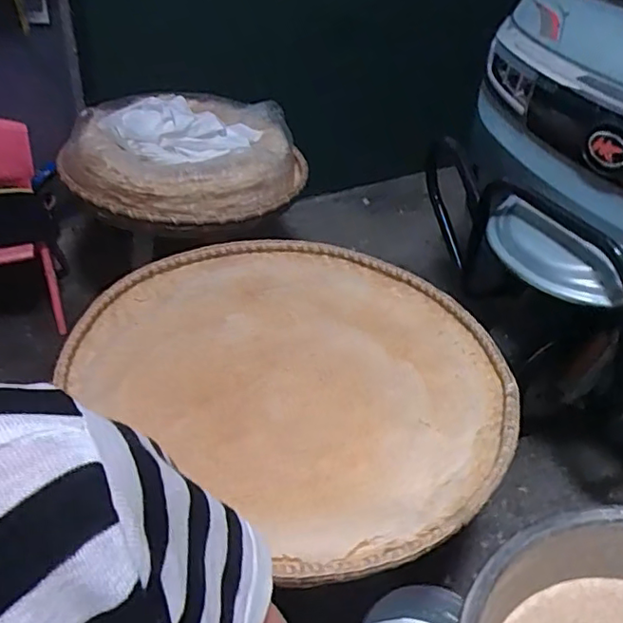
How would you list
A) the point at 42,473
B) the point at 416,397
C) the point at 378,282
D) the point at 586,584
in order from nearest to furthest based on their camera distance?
the point at 42,473, the point at 586,584, the point at 416,397, the point at 378,282

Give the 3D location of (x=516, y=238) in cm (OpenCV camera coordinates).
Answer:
(40.6, -14.4, 116.5)

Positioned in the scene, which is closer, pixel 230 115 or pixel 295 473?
pixel 295 473

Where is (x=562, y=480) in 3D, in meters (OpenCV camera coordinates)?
(0.630, 0.423, 1.476)

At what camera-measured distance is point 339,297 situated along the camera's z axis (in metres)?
1.31

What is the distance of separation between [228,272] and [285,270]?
13.4cm

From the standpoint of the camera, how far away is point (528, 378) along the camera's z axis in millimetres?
1442

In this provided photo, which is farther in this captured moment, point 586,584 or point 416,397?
point 416,397

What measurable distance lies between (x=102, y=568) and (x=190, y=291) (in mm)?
1131

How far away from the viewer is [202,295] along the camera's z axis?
1.30 m

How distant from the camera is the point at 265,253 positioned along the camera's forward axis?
1412mm

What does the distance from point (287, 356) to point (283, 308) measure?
0.16 m

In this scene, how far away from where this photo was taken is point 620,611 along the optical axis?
2.914 ft

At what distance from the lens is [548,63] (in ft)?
4.13

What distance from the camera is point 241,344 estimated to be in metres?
1.16

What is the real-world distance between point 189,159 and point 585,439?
124.9 cm

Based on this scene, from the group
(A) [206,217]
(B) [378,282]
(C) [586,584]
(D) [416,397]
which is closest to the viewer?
(C) [586,584]

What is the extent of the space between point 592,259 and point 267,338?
63.3cm

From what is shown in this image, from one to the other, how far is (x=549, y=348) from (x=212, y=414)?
2.648ft

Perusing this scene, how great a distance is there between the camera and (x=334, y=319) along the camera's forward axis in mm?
1238

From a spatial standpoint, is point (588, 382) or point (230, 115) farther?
point (230, 115)

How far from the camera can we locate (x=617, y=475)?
4.688ft

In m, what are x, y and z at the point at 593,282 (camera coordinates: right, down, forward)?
(0.521, -0.054, 1.087)
